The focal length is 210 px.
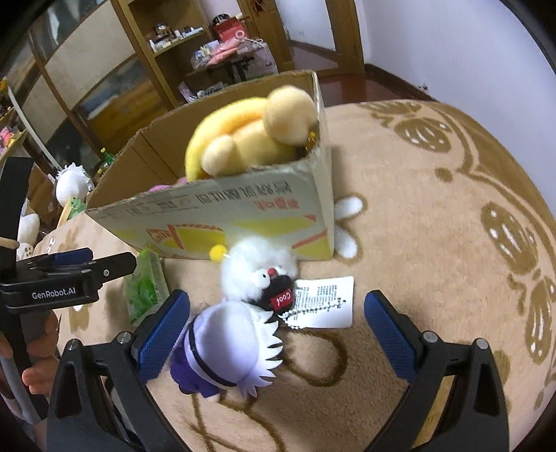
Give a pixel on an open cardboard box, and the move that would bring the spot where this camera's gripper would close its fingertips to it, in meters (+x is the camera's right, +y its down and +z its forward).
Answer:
(243, 212), offset (-0.022, -0.048, 0.003)

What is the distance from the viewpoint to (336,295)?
15.3 cm

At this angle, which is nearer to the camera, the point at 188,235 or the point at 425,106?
the point at 188,235

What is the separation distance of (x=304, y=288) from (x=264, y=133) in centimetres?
12.3

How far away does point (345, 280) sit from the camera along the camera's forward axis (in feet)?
0.512

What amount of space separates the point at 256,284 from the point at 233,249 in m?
0.034

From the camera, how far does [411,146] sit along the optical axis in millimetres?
221

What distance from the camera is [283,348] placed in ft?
0.493

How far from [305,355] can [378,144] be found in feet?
0.822

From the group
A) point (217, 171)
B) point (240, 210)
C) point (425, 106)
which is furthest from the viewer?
point (425, 106)

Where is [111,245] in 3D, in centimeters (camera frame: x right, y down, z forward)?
(-29.0, 2.6, 29.1)

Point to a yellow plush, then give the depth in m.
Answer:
(250,139), 0.095 m

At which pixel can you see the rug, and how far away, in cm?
(434, 216), 16.3 cm

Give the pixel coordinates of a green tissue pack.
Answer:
[142, 285]

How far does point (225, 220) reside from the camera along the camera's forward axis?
0.469 ft

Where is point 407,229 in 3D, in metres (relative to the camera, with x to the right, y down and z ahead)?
(0.116, -0.001, 0.167)

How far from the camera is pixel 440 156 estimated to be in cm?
20.0

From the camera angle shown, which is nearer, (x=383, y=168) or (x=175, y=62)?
(x=383, y=168)

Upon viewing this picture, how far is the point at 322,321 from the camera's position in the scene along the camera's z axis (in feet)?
0.482

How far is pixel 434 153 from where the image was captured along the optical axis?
20.6cm

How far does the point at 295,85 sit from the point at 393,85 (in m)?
1.712

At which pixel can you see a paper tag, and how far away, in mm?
(323,303), 154 mm
